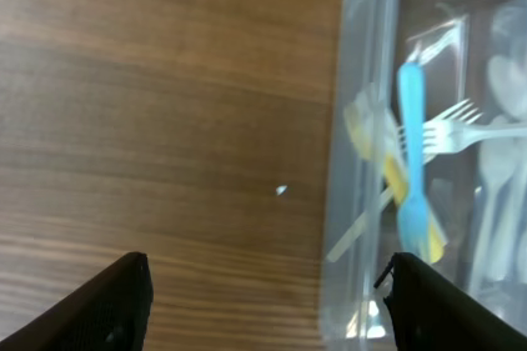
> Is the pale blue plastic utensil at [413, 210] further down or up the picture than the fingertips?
The pale blue plastic utensil at [413, 210] is further up in the picture.
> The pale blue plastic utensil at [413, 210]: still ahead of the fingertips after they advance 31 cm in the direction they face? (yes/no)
no
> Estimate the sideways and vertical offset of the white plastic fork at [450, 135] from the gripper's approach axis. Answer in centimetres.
To line the gripper up with the white plastic fork at [450, 135] in its own frame, it should move 14.9 cm right and 8.4 cm down.
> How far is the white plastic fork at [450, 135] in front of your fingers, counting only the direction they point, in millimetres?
235 mm.
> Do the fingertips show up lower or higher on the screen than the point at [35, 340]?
The fingertips are higher in the camera image.
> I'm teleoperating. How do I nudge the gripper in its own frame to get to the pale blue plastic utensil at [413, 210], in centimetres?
It's 11.8 cm right, 13.9 cm down and 20.5 cm forward in the gripper's frame.
